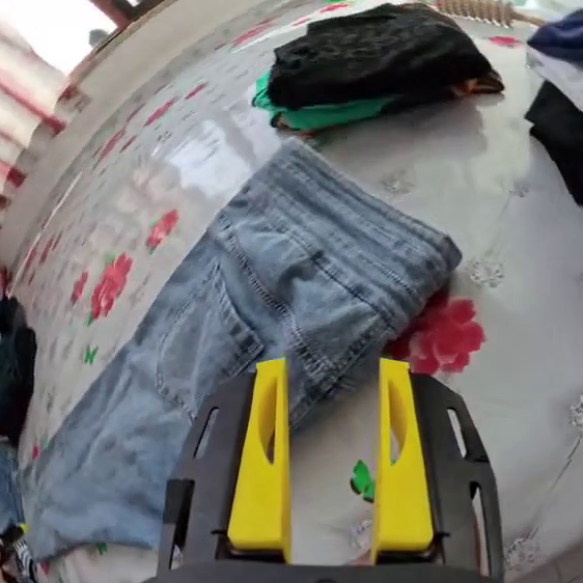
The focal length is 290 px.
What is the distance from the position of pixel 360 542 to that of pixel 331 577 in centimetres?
21.7

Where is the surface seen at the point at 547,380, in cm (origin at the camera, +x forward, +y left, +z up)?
(17.2, -20.7, -5.8)

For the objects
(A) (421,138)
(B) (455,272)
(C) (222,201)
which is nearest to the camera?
(B) (455,272)

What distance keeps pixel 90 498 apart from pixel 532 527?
62.1 cm

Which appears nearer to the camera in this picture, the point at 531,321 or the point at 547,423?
the point at 547,423

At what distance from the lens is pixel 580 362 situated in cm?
16.3

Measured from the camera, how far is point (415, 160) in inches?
13.32

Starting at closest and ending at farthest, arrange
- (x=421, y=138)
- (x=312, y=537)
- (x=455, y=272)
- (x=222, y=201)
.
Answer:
(x=312, y=537) < (x=455, y=272) < (x=421, y=138) < (x=222, y=201)

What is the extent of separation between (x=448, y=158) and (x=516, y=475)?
34.9 centimetres

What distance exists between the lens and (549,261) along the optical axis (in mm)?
213

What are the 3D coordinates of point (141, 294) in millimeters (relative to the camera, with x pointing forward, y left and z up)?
(495, 267, 7)

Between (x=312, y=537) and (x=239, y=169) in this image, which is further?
(x=239, y=169)

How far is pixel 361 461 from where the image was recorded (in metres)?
0.22

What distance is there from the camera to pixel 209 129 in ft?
2.25

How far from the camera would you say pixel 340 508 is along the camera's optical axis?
0.20m

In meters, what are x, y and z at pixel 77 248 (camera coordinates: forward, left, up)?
(0.847, 0.704, 0.183)

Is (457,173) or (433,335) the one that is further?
(457,173)

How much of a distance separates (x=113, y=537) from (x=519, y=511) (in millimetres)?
530

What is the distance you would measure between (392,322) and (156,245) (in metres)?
0.48

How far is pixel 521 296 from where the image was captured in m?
0.21

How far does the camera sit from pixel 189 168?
2.046 ft

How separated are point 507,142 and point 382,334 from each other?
1.052ft

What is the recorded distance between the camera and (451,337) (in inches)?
8.97
